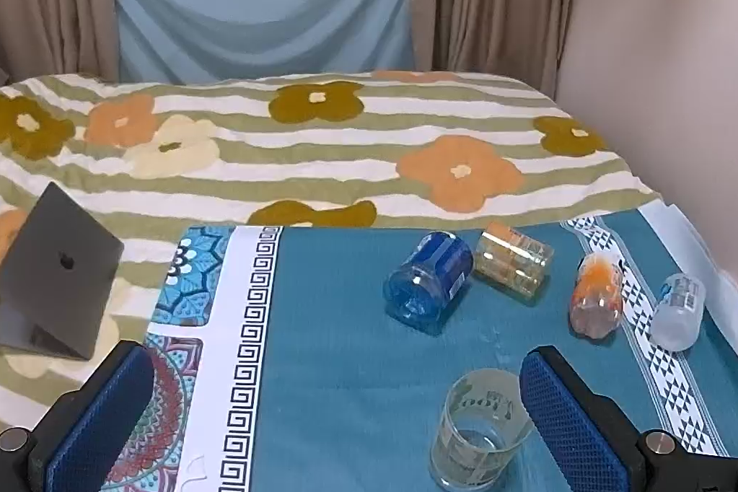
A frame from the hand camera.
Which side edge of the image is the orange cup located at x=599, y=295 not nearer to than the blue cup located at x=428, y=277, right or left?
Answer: Left
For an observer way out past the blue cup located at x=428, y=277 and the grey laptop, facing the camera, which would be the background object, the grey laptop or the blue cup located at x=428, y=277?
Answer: The blue cup
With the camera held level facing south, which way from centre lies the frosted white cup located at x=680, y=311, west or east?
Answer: West
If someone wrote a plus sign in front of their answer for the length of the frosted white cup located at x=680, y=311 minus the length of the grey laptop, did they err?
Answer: Yes
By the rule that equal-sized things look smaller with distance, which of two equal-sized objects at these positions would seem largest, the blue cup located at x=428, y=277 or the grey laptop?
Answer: The blue cup
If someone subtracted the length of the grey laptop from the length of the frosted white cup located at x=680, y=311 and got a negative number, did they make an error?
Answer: No
